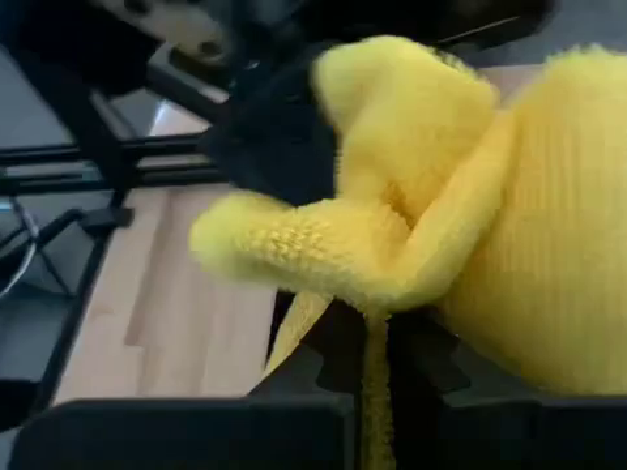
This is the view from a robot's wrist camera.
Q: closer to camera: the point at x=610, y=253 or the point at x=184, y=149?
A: The point at x=610, y=253
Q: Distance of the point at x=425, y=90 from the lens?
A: ~0.095 m
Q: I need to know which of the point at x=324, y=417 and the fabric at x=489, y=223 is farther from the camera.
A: The fabric at x=489, y=223
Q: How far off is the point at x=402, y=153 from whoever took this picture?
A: ~0.096 m
